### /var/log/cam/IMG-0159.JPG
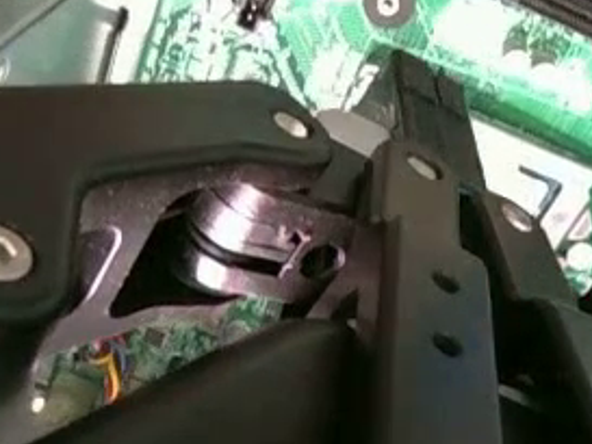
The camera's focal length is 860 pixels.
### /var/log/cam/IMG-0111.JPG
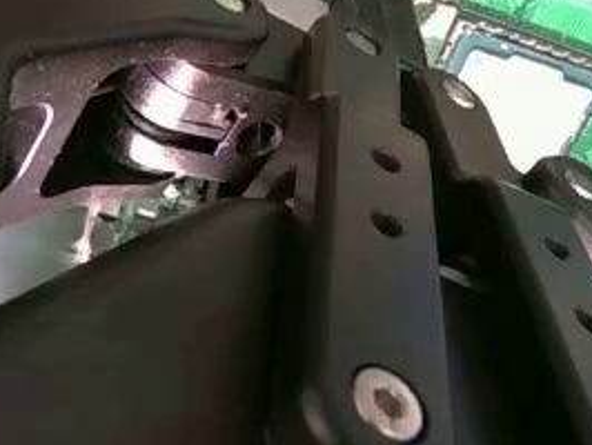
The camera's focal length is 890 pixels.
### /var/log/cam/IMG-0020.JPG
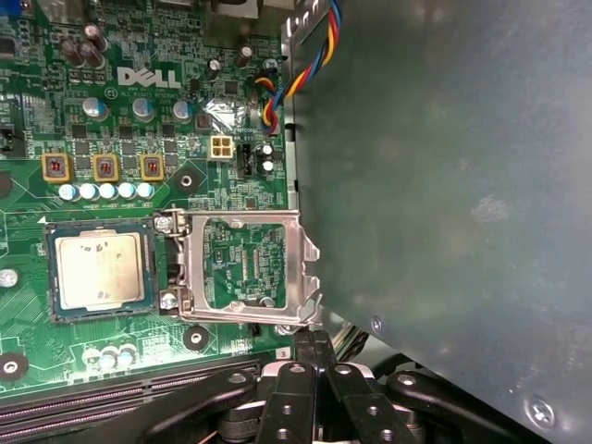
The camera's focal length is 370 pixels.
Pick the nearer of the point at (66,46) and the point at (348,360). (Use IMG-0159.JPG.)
The point at (348,360)
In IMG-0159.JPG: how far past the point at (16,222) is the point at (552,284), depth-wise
42 mm
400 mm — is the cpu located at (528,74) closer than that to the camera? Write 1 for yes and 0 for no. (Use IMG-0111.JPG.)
1
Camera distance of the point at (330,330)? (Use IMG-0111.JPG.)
74 mm
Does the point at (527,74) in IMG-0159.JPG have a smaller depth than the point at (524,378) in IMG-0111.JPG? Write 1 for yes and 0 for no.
0
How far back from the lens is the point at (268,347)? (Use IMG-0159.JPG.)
92 mm
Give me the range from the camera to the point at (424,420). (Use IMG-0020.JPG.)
104 mm
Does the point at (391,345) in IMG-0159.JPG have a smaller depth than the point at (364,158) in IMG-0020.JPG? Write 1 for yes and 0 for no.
1
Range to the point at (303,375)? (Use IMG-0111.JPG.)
70 mm
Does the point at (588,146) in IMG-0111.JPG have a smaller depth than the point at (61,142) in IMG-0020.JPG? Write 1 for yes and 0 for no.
0
